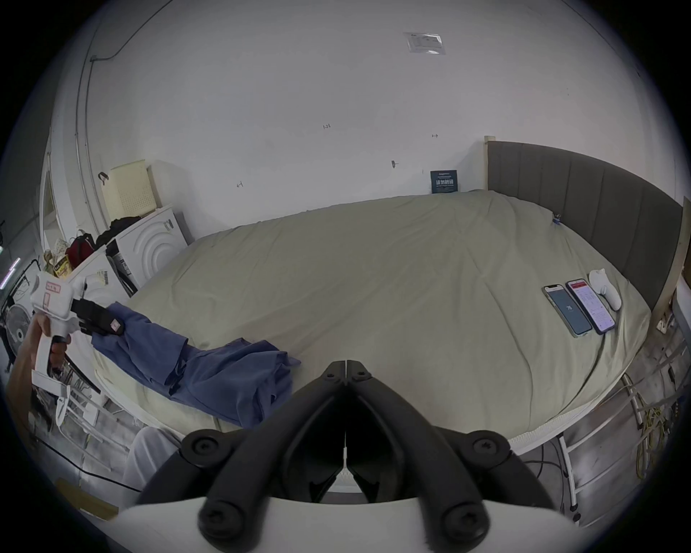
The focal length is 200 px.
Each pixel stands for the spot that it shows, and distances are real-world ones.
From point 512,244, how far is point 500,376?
41.5 centimetres

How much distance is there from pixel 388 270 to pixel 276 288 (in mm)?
282

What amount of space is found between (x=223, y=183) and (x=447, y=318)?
1.490 metres

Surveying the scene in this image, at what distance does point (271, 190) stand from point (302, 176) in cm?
22.5

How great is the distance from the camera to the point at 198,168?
107.6 centimetres

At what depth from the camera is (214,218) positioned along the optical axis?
1.295 m

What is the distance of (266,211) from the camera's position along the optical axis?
1256 mm

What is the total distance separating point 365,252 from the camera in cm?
56.4

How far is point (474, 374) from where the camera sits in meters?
0.232

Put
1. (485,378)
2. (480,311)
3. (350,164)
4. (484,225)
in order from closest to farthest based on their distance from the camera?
(485,378)
(480,311)
(484,225)
(350,164)

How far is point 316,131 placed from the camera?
974 mm

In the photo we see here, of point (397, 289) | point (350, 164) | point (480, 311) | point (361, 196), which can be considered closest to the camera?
point (480, 311)

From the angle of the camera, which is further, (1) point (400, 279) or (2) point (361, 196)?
(2) point (361, 196)

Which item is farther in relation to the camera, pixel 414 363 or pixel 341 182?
pixel 341 182

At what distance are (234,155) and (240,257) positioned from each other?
2.756ft

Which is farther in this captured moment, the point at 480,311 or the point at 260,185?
the point at 260,185

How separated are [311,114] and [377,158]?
0.469 meters

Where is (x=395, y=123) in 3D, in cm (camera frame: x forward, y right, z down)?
(92.1, 28.0, -86.2)

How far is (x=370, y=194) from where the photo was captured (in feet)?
3.836

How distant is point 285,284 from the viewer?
0.505 meters

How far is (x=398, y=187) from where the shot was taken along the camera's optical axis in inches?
44.55

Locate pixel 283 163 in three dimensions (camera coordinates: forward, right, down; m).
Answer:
(1.083, -0.377, -0.685)

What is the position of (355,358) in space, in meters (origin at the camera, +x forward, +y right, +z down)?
(0.300, 0.015, 0.127)
